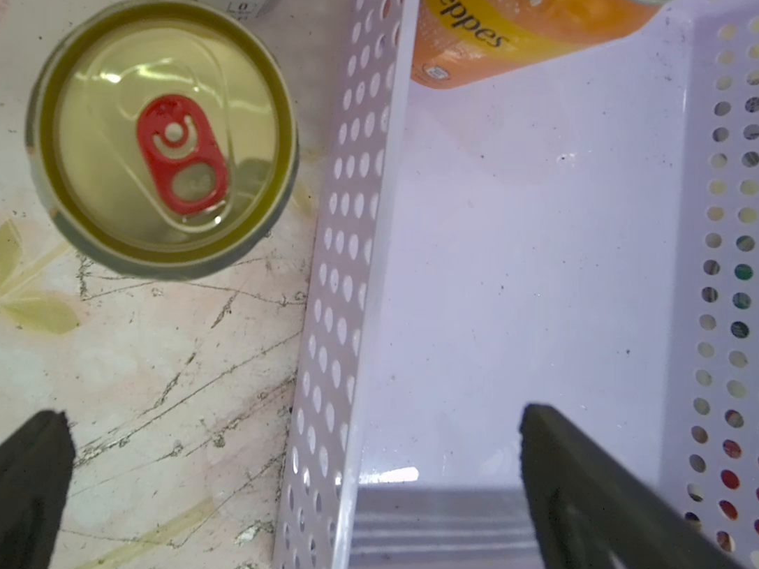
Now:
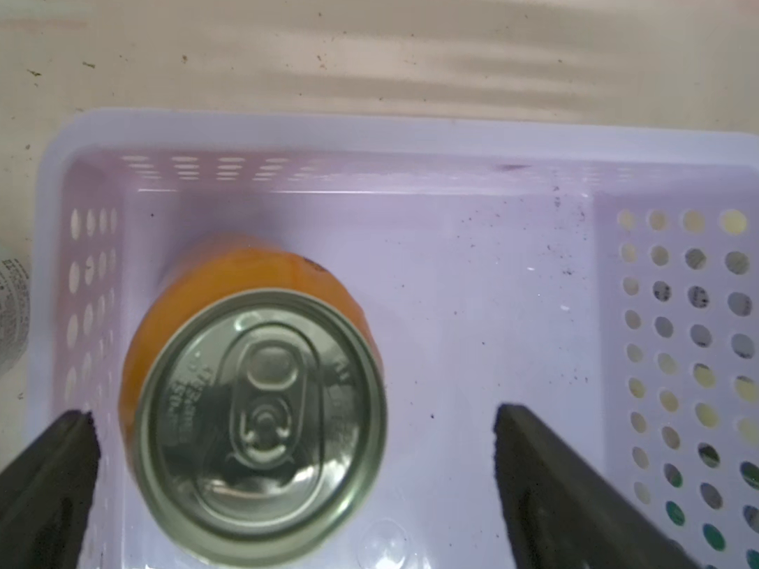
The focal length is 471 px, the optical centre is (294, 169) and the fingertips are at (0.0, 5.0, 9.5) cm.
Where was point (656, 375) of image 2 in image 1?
[737, 174]
